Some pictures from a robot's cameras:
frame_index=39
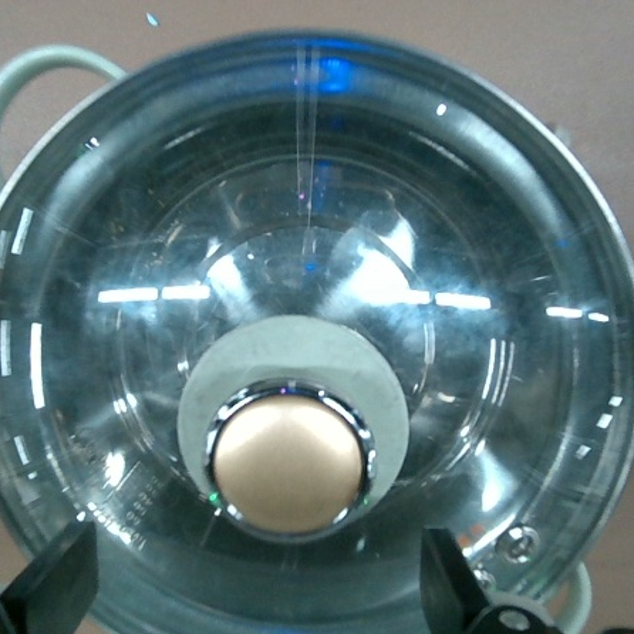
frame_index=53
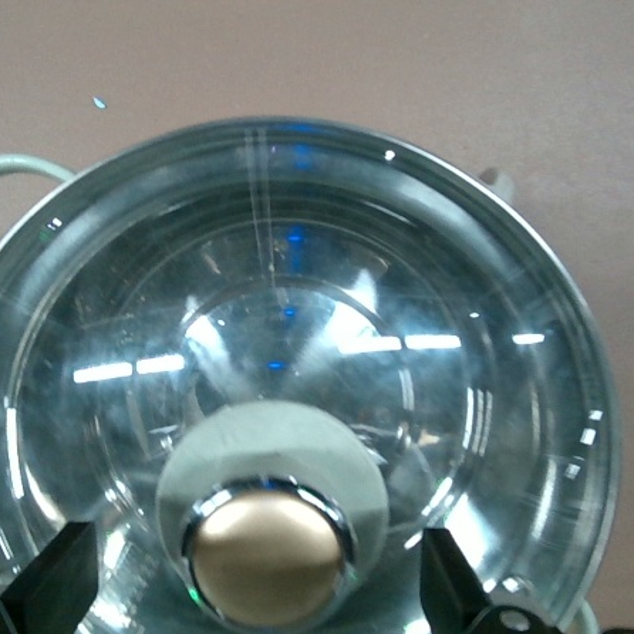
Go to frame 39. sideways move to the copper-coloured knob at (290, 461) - right 0.9 cm
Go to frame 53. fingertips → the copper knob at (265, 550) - 3.1 cm
